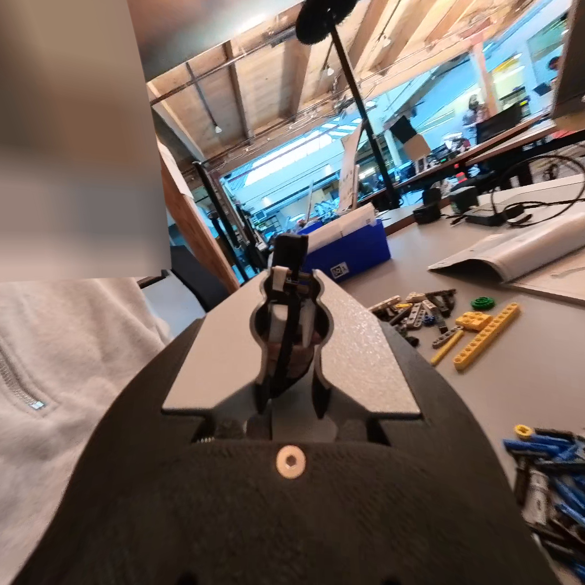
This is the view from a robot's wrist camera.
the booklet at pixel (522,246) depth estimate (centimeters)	29.6
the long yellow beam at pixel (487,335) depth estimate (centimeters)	22.9
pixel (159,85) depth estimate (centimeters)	336.9
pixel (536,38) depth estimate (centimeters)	498.5
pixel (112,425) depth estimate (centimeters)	6.0
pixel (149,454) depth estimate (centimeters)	5.4
